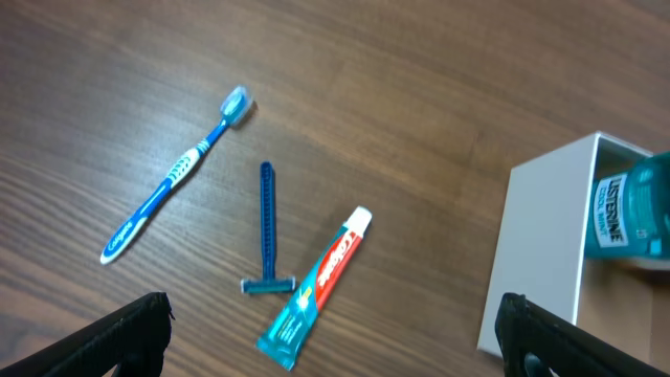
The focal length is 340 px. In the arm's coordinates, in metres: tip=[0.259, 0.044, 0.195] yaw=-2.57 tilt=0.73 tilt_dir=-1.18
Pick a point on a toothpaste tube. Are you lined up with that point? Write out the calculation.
Toothpaste tube: at (317, 288)
Where the gripper would land if lowered vertically: (295, 289)
Error right in the image ≈ 0.019 m
Error up in the image ≈ 0.001 m
Image right, in the arm's axes = (cos(yaw), sin(yaw)) = (cos(-2.57), sin(-2.57)) = (-0.841, -0.541)
Image up, in the arm's axes = (-sin(yaw), cos(yaw)) = (0.541, -0.841)
Move = error right × image right + error up × image up = 0.019 × (-0.841, -0.541) + 0.001 × (0.541, -0.841) = (-0.015, -0.011) m
Goal = tip + move = (0.259, 0.044) + (-0.015, -0.011) = (0.244, 0.033) m
Length of the move = √((-0.015)² + (-0.011)²) = 0.019 m
Lined up (within 0.02 m)? 0.019 < 0.02, so yes
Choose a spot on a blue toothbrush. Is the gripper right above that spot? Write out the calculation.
Blue toothbrush: at (179, 172)
Where the gripper would land if lowered vertically: (295, 289)
Error right in the image ≈ -0.103 m
Error up in the image ≈ 0.096 m
Image right, in the arm's axes = (cos(yaw), sin(yaw)) = (cos(-2.57), sin(-2.57)) = (-0.841, -0.541)
Image up, in the arm's axes = (-sin(yaw), cos(yaw)) = (0.541, -0.841)
Move = error right × image right + error up × image up = -0.103 × (-0.841, -0.541) + 0.096 × (0.541, -0.841) = (0.139, -0.025) m
Goal = tip + move = (0.259, 0.044) + (0.139, -0.025) = (0.398, 0.019) m
Length of the move = √(0.139² + (-0.025)²) = 0.141 m
Lined up (within 0.02 m)? 0.141 ≥ 0.02, so no
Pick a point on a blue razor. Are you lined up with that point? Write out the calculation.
Blue razor: at (268, 230)
Where the gripper would land if lowered vertically: (295, 289)
Error right in the image ≈ -0.024 m
Error up in the image ≈ 0.049 m
Image right, in the arm's axes = (cos(yaw), sin(yaw)) = (cos(-2.57), sin(-2.57)) = (-0.841, -0.541)
Image up, in the arm's axes = (-sin(yaw), cos(yaw)) = (0.541, -0.841)
Move = error right × image right + error up × image up = -0.024 × (-0.841, -0.541) + 0.049 × (0.541, -0.841) = (0.047, -0.028) m
Goal = tip + move = (0.259, 0.044) + (0.047, -0.028) = (0.306, 0.016) m
Length of the move = √(0.047² + (-0.028)²) = 0.055 m
Lined up (within 0.02 m)? 0.055 ≥ 0.02, so no
